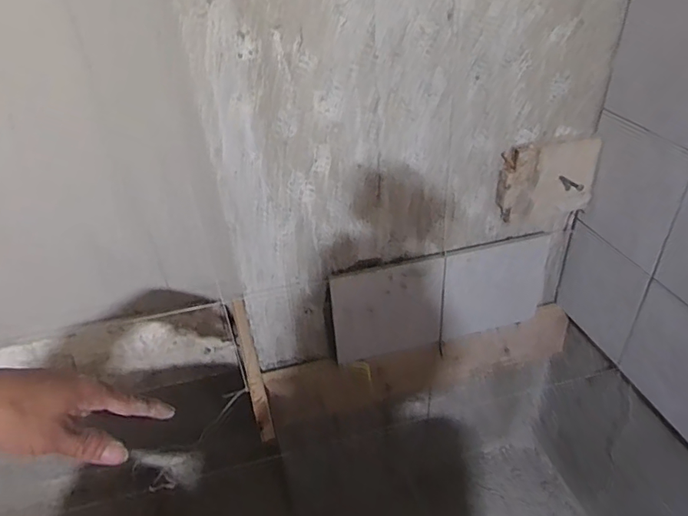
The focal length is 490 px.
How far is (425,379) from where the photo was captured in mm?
761

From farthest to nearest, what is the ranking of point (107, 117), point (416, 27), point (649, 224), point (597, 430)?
point (597, 430) > point (107, 117) > point (649, 224) > point (416, 27)

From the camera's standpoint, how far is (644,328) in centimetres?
57.6

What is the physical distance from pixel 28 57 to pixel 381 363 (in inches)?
23.20

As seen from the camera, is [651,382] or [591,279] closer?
[651,382]

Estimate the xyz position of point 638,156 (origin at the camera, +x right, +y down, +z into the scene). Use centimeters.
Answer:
(32.8, -11.3, 54.9)

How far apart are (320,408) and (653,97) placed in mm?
578

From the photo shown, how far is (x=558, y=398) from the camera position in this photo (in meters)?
0.829

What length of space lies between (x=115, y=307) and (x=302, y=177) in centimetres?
43.3

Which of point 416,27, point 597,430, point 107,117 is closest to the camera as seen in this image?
point 416,27

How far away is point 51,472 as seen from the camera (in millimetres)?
957

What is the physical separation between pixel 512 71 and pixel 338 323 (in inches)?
14.18

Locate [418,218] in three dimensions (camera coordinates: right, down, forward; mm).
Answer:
(91, -49, 607)

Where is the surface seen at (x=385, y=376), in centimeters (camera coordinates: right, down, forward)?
(6.1, 17.4, 72.1)

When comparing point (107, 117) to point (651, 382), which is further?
point (107, 117)

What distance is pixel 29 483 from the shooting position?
946mm

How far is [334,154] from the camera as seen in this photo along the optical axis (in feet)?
1.743

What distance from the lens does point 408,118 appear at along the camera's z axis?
53.0 cm

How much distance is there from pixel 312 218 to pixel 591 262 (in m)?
0.379

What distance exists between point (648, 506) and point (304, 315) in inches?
21.07

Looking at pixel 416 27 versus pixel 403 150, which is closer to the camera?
pixel 416 27

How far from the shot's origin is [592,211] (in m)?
0.628

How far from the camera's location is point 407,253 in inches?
24.88
